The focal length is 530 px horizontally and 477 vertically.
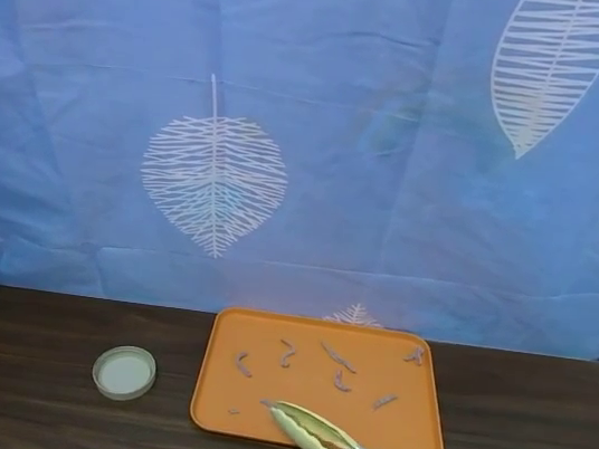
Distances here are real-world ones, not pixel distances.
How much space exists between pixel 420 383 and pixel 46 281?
54.8cm

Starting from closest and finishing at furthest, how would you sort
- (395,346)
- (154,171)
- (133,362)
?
1. (154,171)
2. (133,362)
3. (395,346)

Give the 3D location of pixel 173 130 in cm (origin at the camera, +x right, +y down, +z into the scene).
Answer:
(-13.2, -10.9, 55.1)

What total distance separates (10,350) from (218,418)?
0.976 ft

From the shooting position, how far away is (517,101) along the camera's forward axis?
0.508 m

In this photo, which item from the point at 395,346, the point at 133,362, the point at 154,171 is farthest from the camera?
the point at 395,346

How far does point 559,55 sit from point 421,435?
469 millimetres

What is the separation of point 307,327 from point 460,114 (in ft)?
1.279

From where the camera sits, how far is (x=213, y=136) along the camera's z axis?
0.563m

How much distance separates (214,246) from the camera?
0.675 m

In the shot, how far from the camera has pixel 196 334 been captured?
72.6 cm

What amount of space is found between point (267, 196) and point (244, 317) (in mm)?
231

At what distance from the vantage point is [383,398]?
0.687m

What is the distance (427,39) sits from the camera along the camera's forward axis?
47.7 centimetres

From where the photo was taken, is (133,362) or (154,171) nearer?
(154,171)

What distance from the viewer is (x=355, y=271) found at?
708 millimetres

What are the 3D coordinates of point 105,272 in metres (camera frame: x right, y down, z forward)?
(-0.276, 0.076, 0.726)

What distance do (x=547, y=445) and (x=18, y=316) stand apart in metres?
0.708

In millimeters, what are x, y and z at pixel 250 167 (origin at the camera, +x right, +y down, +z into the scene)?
(-56, -70, 596)

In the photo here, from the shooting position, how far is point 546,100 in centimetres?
51.1

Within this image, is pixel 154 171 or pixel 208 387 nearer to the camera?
pixel 154 171

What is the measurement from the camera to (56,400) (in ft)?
2.000
